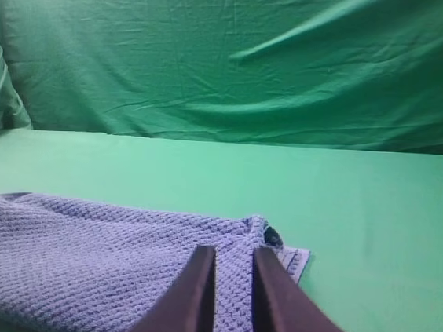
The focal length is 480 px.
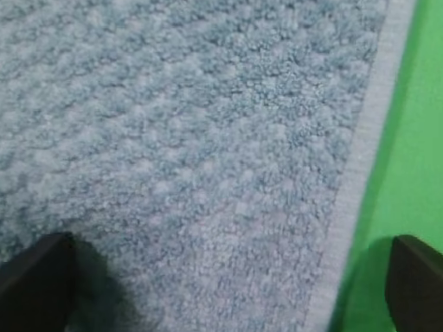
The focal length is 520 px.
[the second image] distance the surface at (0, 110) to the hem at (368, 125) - 79 mm.
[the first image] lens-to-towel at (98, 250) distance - 496 mm.
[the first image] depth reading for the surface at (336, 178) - 662 mm.
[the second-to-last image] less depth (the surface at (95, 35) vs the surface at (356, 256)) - The surface at (356, 256).
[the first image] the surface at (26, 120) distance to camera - 1116 mm.
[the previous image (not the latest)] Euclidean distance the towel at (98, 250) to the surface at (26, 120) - 725 mm.
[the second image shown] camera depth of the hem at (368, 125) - 114 mm.
